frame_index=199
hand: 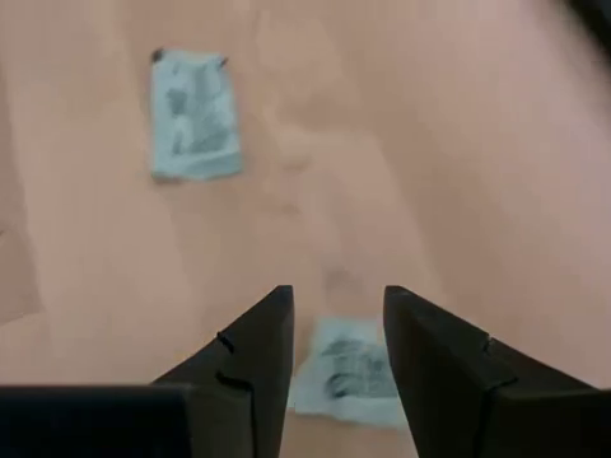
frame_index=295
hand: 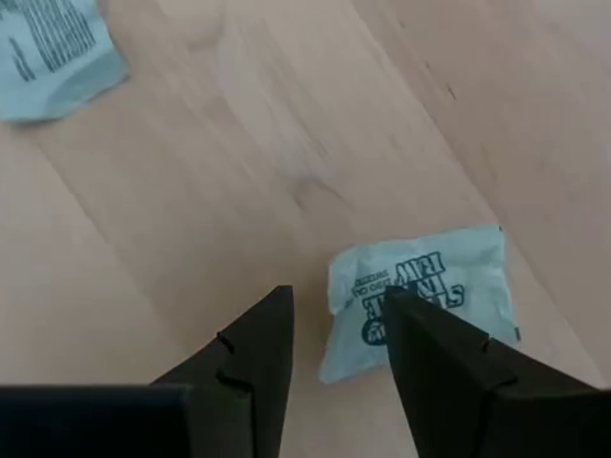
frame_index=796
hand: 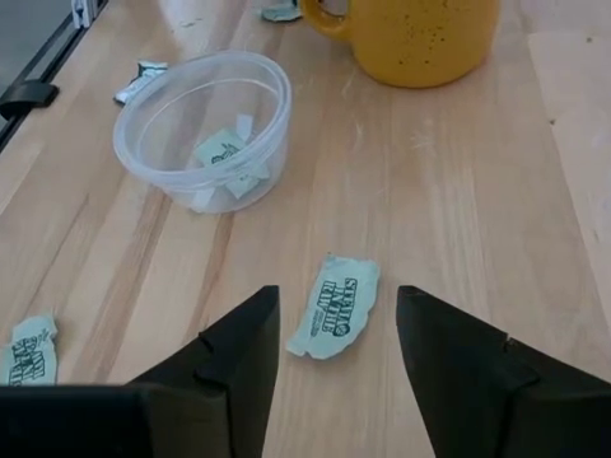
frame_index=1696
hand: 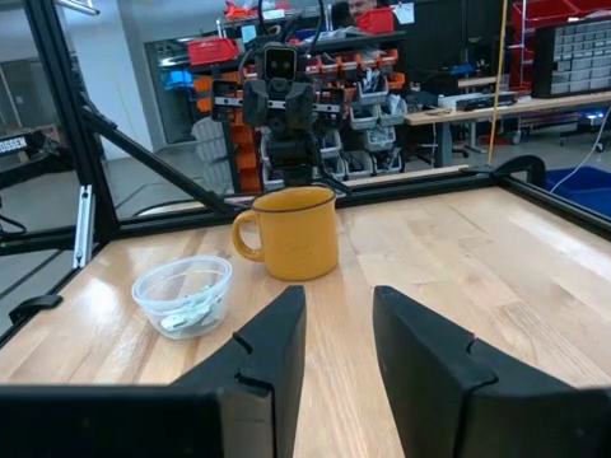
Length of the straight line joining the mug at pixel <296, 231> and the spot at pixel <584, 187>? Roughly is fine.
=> ~2.86 m
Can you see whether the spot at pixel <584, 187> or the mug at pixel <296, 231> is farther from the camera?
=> The spot at pixel <584, 187> is the farther one.
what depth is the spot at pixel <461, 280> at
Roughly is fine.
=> 0.46 m or so.
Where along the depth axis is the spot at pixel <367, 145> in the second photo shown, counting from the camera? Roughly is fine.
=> It's about 0.12 m away.
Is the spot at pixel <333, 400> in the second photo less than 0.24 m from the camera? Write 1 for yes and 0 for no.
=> 1
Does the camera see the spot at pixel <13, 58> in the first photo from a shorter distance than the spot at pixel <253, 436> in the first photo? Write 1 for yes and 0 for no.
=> 0
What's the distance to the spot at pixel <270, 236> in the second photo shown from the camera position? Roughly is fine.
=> Roughly 0.12 m.
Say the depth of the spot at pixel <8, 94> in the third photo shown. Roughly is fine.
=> Roughly 0.38 m.
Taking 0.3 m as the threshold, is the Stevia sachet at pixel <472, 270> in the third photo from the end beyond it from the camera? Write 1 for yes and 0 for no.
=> 0
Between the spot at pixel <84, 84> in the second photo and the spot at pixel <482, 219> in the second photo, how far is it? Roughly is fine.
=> I'd say 0.12 m.
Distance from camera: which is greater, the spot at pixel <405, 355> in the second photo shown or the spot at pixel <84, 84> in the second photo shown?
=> the spot at pixel <84, 84> in the second photo shown
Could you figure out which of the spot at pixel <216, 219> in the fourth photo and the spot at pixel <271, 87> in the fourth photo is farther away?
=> My answer is the spot at pixel <216, 219> in the fourth photo.
